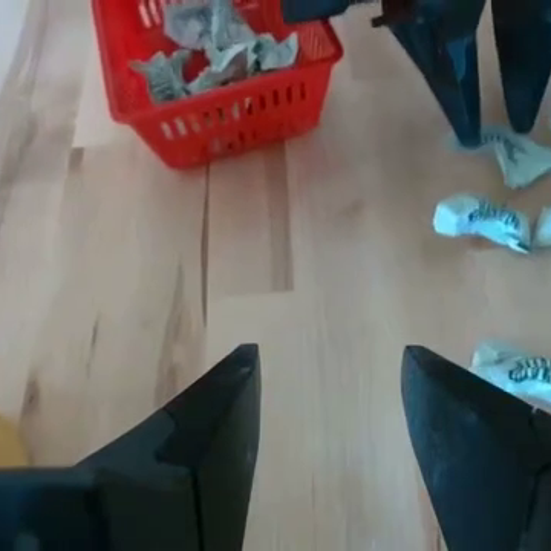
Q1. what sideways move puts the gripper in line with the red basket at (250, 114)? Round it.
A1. left by 3 cm

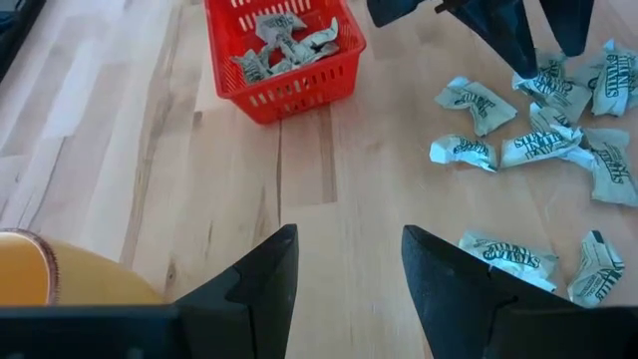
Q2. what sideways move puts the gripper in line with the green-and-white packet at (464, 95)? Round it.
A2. right by 10 cm

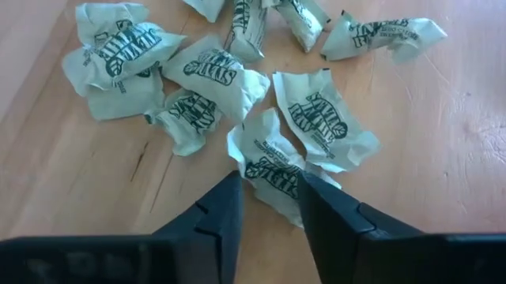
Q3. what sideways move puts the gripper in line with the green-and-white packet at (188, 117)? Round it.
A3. left by 4 cm

